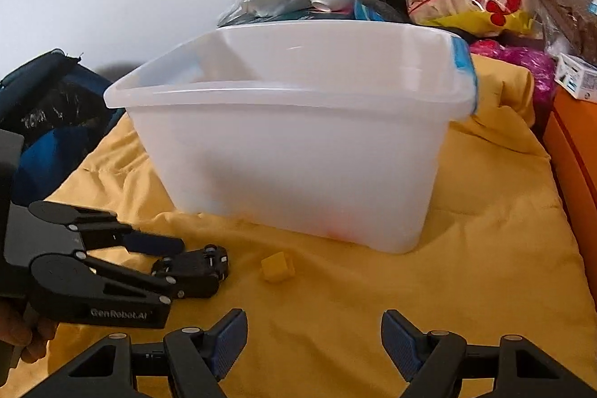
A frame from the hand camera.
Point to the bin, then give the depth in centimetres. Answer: column 301, row 160, 21.8 cm
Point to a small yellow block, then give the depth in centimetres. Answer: column 279, row 267, 24.1 cm
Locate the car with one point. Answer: column 198, row 271
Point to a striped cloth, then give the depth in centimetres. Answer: not found
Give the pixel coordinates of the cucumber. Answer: not visible
